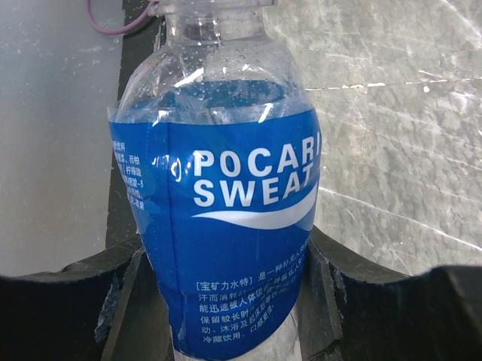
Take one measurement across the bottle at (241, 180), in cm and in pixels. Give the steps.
Actual span ≈ 5.0 cm
Opposite edges: (124, 180), (318, 180)
Span in the image = 318 − 124 = 194 px
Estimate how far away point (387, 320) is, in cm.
4.7
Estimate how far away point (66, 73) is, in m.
0.42
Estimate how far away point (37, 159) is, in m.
0.41
